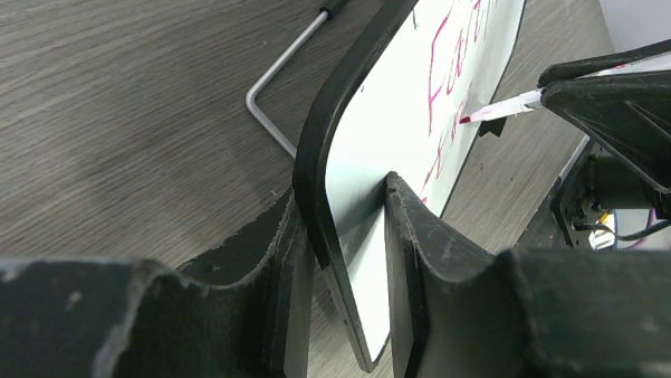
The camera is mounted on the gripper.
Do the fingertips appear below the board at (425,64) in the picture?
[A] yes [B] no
[A]
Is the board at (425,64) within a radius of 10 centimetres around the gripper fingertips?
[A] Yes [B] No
[A]
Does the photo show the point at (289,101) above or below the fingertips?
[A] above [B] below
[A]
